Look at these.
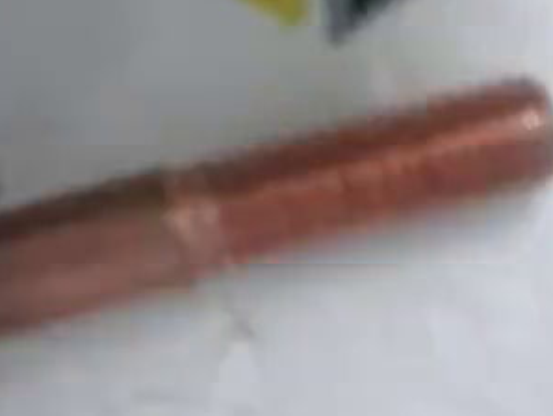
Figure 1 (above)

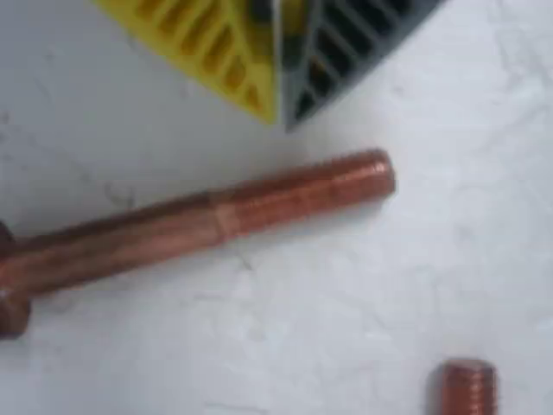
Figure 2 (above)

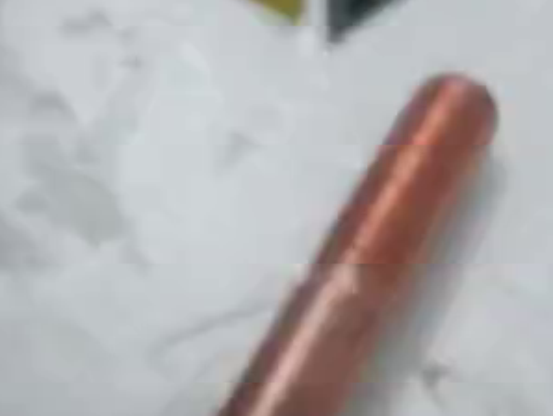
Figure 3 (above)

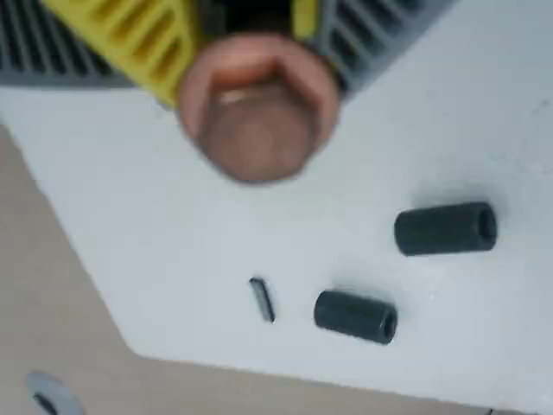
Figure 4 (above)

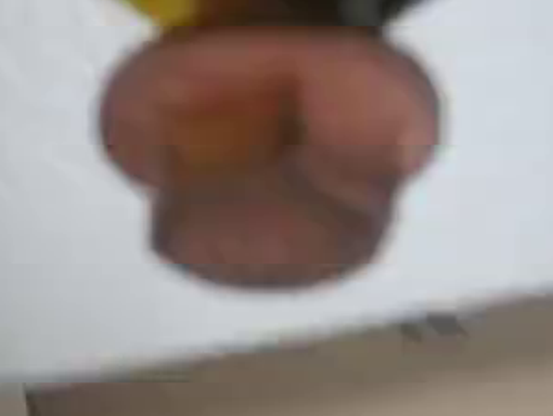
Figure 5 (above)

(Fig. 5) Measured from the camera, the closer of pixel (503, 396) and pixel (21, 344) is pixel (503, 396).
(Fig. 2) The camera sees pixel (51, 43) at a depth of 6.7 inches.
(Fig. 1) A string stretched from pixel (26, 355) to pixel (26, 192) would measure 1.2 inches.
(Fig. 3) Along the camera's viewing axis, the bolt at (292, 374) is 6.2 inches out.
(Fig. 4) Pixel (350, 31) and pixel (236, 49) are 0.8 inches apart.
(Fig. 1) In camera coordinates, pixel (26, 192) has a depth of 6.2 inches.
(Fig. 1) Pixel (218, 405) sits 5.9 inches from the camera.
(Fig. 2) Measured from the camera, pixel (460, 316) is 5.7 inches away.
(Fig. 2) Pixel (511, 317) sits 5.7 inches from the camera.
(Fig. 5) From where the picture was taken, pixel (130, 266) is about 10.4 inches away.
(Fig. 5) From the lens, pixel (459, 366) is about 9.2 inches away.
